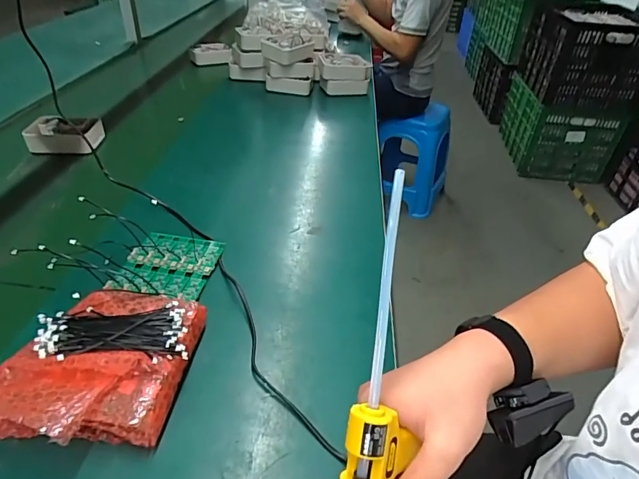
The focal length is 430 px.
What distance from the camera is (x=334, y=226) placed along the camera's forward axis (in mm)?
714

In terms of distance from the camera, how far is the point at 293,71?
1.143m

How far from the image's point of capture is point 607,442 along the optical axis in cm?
31.2

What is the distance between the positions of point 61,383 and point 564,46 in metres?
2.387

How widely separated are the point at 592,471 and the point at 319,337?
29.8 centimetres

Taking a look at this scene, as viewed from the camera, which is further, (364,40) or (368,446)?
(364,40)

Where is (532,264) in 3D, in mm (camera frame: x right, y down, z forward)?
(1010, 119, 2007)

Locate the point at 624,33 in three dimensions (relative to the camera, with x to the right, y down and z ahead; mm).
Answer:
(1388, -935, 1928)

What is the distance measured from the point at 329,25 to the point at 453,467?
1784 millimetres

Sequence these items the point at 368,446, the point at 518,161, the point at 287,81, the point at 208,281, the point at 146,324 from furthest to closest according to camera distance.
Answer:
1. the point at 518,161
2. the point at 287,81
3. the point at 208,281
4. the point at 146,324
5. the point at 368,446

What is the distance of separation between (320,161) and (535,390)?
0.623 meters

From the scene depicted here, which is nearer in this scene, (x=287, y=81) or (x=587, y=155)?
(x=287, y=81)

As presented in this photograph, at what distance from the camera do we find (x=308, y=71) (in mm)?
1182

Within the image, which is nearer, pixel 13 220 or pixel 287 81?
pixel 13 220

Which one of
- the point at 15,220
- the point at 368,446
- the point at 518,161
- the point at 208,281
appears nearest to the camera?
the point at 368,446

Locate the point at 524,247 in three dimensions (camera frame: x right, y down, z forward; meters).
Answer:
(1.001, 0.038, 2.076)

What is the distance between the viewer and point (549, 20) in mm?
2297

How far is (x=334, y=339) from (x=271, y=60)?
865 mm

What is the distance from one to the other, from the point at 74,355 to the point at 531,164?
241.0 cm

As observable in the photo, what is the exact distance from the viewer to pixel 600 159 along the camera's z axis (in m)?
2.242

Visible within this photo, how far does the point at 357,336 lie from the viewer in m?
0.536

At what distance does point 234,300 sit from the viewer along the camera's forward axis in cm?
56.8

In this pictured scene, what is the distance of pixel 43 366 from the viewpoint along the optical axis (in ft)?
1.371
